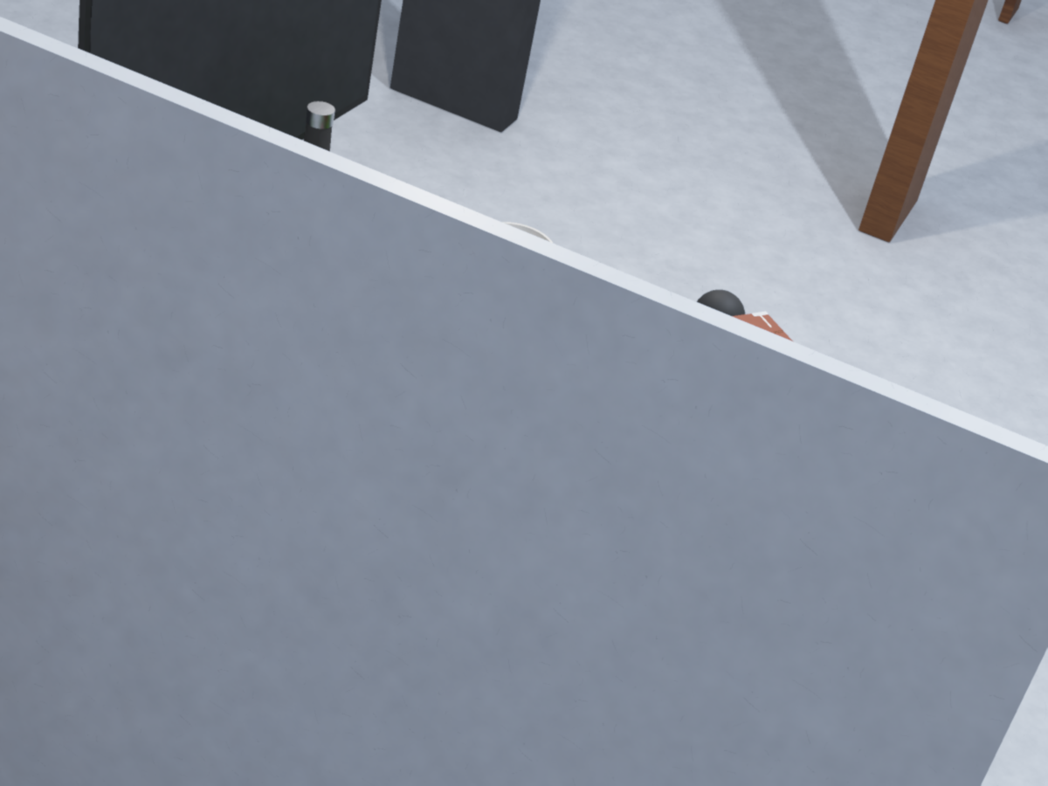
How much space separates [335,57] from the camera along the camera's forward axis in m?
2.327

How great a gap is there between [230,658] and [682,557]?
1.753 feet

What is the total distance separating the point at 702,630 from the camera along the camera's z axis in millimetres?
1516

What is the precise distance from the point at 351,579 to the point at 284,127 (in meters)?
0.808

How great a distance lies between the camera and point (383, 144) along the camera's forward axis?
4.042 metres

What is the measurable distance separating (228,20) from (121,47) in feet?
0.624

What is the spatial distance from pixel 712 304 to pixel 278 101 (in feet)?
1.934

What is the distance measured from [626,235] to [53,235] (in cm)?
239.1

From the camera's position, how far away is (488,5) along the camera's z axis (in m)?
4.027

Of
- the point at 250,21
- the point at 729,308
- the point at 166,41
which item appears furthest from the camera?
the point at 729,308

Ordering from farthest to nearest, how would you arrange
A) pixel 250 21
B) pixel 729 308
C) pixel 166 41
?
pixel 729 308 > pixel 250 21 > pixel 166 41

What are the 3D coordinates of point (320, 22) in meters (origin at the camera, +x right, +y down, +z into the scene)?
(-0.249, -0.455, 2.255)

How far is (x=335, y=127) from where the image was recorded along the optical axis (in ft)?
13.331

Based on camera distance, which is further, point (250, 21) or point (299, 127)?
point (299, 127)

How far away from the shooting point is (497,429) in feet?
4.940

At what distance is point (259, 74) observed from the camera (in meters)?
2.180

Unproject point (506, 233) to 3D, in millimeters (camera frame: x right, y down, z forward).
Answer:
(-14, -123, 1416)

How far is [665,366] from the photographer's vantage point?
1402 mm

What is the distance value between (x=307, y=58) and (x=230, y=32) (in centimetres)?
19.5

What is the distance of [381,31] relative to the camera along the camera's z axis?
14.680 ft

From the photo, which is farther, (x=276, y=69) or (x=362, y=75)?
(x=362, y=75)

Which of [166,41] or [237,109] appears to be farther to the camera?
[237,109]

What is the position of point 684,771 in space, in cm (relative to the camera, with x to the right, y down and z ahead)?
(14.0, 33.1, 160.4)
